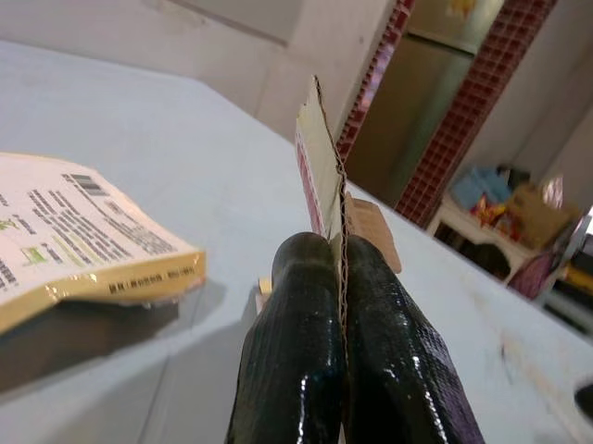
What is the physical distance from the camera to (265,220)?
0.299 metres

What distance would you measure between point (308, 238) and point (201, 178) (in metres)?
0.259

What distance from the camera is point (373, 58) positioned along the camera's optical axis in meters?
0.985

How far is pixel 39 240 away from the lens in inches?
5.47

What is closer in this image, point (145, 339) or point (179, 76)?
point (145, 339)

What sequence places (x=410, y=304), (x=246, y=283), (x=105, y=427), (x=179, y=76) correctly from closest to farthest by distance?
(x=410, y=304) < (x=105, y=427) < (x=246, y=283) < (x=179, y=76)

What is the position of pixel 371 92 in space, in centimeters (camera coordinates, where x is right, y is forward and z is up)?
(19.5, 103.9, 36.3)

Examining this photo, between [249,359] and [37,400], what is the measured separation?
106 millimetres

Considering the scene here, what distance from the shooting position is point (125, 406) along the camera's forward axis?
5.22 inches

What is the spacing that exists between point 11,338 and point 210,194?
0.181m

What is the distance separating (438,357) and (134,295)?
4.70 inches

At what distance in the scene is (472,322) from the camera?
283 mm

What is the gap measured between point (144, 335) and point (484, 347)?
22.1 cm

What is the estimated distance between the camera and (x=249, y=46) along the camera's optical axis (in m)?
0.814

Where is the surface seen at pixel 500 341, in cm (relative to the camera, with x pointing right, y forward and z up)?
(14.6, 27.3, -8.7)

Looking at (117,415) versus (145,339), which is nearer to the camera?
(117,415)

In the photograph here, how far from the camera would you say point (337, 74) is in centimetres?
93.9

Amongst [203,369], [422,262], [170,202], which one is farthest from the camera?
[422,262]

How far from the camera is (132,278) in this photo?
14.4cm

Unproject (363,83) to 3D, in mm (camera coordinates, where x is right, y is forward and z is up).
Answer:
(169, 1010, 378)

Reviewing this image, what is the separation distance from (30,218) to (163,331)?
72 millimetres

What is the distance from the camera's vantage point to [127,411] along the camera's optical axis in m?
0.131

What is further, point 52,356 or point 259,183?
point 259,183
